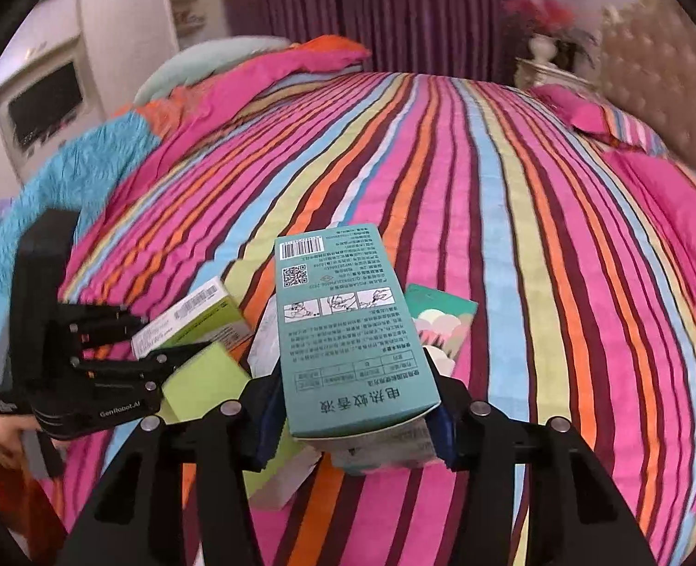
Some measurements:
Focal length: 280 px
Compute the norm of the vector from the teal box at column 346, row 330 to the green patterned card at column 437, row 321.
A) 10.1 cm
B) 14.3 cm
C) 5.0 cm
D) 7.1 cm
A
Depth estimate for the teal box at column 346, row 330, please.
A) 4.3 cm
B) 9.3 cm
B
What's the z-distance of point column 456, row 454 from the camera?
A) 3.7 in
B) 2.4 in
B
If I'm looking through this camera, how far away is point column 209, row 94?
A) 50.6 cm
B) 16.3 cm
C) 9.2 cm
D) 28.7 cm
A
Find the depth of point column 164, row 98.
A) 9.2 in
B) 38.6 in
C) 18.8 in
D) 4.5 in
C
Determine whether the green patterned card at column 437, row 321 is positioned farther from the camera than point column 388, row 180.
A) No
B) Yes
A
